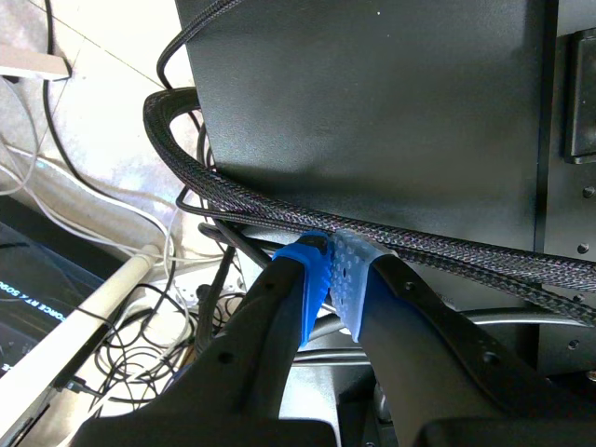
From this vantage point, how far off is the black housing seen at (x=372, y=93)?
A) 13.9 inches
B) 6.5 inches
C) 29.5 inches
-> B)
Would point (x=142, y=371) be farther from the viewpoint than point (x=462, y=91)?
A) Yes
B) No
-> A)
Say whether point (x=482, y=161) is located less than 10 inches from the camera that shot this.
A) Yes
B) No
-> A)
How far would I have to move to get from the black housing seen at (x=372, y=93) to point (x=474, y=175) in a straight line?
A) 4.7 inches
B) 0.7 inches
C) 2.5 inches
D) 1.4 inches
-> C)
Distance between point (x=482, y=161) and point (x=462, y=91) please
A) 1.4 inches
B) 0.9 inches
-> A)
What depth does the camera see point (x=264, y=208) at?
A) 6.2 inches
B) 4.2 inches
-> A)
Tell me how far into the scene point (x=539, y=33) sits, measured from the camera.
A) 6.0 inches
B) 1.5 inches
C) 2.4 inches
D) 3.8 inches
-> A)
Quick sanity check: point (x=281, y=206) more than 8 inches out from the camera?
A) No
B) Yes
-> A)
